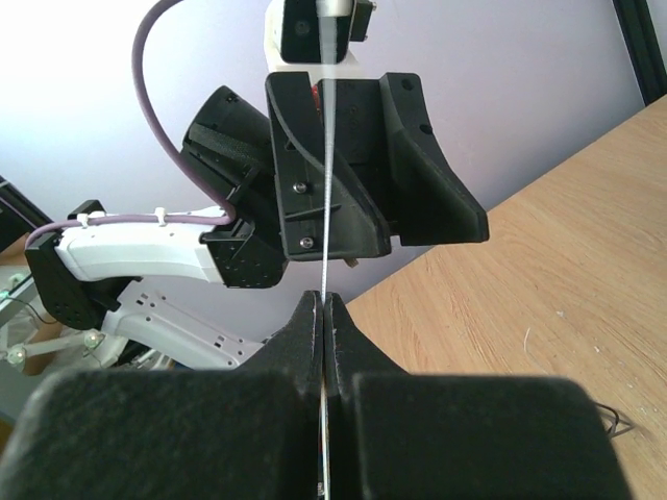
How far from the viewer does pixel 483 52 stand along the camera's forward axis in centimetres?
67.8

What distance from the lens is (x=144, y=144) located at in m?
0.678

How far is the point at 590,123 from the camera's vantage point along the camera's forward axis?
2.473ft

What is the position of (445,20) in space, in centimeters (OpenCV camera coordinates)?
(17.5, -37.1, 64.8)

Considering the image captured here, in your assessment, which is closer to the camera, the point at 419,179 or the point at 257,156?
the point at 419,179

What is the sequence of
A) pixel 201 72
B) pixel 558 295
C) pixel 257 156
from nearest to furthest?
1. pixel 257 156
2. pixel 558 295
3. pixel 201 72

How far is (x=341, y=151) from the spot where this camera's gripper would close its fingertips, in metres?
0.114

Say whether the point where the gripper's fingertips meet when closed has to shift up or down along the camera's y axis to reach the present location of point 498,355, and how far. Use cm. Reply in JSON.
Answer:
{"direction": "down", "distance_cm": 11.2}

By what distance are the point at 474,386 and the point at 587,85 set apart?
0.873m

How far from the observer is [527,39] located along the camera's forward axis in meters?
0.676

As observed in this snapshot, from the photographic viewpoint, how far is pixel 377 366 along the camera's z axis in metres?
0.080

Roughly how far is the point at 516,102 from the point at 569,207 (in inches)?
8.72

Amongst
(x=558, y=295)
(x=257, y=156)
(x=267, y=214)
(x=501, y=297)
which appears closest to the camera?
(x=257, y=156)

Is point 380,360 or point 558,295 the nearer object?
point 380,360

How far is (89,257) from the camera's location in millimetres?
402

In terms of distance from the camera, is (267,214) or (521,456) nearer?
(521,456)

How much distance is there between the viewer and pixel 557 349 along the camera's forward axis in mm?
471

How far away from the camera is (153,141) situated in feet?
2.215

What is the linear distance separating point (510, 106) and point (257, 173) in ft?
1.940

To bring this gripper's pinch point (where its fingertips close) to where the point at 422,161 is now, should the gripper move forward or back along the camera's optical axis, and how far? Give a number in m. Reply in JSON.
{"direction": "forward", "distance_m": 0.051}

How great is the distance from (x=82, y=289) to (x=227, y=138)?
267 millimetres

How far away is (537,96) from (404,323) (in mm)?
468

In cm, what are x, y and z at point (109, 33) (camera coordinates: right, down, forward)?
(-33.6, -32.5, 60.0)

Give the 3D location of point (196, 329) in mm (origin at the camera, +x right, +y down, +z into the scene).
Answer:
(-170, 94, 497)

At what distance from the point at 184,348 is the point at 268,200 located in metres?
0.252

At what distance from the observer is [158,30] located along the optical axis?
606 millimetres

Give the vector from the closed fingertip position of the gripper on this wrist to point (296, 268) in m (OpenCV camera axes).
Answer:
(-0.075, 0.014, 0.684)
